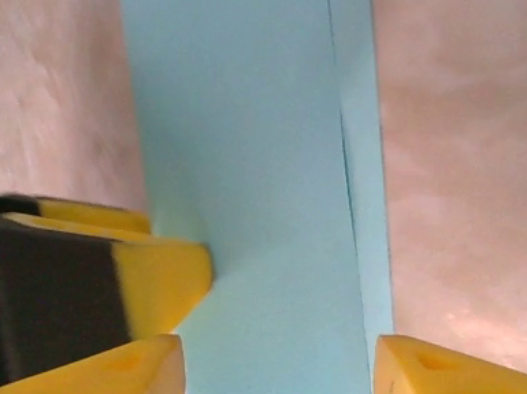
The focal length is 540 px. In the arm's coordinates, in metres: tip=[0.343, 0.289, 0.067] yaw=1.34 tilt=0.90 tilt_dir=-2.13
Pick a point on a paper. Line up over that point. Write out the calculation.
Paper: at (238, 84)
Where the gripper would land: (459, 275)
Error right in the picture ≈ -0.075 m
Error up in the picture ≈ 0.042 m
Picture right, in the arm's axes = (cos(yaw), sin(yaw)) = (cos(1.34), sin(1.34)) = (0.229, 0.973)
Picture up, in the arm's axes = (-sin(yaw), cos(yaw)) = (-0.973, 0.229)
Move = error right * picture right + error up * picture up = -0.075 * (0.229, 0.973) + 0.042 * (-0.973, 0.229) = (-0.058, -0.063) m
New position = tip + move = (0.343, 0.289) + (-0.058, -0.063) = (0.285, 0.226) m
Distance to move = sqrt((-0.058)^2 + (-0.063)^2) = 0.086 m
Lined up before moving (within 0.02 m)? 0.086 >= 0.02, so no
